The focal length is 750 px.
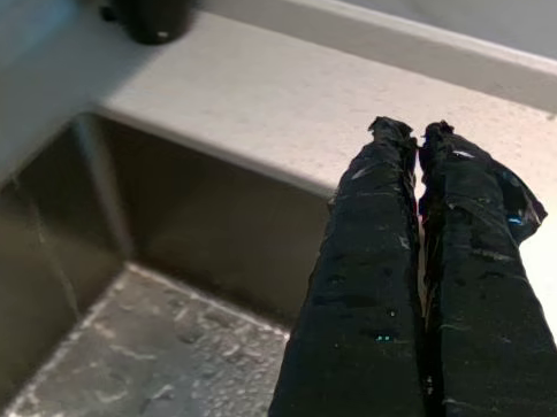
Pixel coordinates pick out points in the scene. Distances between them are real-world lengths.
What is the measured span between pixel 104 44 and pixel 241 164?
19.4 centimetres

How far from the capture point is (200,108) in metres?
0.64

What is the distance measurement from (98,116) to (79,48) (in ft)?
0.27

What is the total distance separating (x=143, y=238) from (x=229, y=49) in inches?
8.21

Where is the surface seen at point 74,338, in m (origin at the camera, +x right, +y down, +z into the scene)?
(-0.199, 0.128, 0.749)

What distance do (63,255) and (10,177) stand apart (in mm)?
113

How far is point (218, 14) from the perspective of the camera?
727mm

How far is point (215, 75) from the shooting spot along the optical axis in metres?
0.67

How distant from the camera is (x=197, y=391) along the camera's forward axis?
27.86 inches

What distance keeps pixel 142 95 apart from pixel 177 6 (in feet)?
0.31

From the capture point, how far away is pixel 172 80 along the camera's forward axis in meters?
0.67

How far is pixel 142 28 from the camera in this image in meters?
0.69

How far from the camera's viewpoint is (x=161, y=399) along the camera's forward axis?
0.70m

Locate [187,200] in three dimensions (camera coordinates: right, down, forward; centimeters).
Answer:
(-8.1, -0.7, 68.4)

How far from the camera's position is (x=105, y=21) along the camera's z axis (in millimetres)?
721

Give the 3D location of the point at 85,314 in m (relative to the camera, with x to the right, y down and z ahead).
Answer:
(-0.191, 0.106, 0.761)

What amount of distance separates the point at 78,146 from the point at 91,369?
21.7cm

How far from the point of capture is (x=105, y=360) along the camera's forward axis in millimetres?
733
